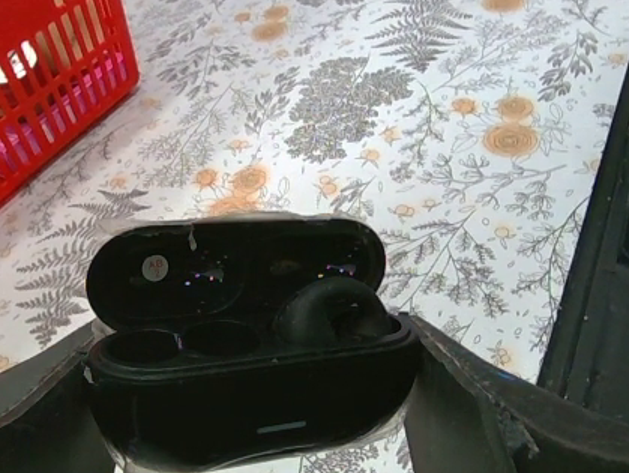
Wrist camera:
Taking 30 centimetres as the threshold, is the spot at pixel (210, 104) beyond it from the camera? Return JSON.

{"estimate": true}

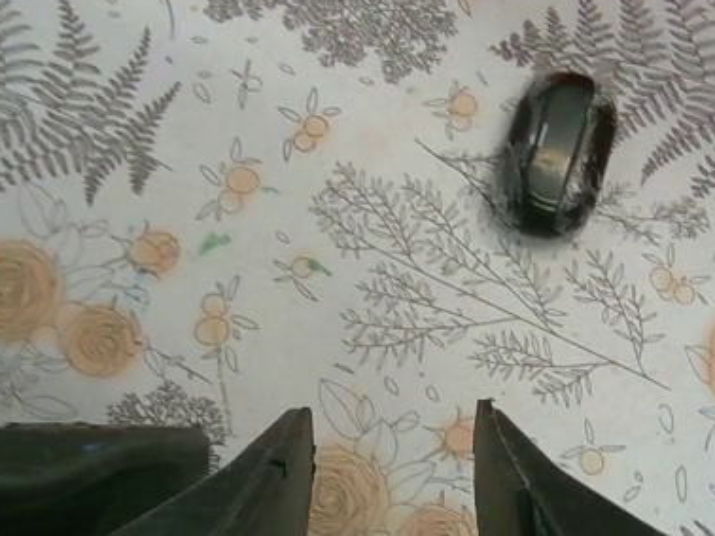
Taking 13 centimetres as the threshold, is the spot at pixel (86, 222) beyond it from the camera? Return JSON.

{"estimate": true}

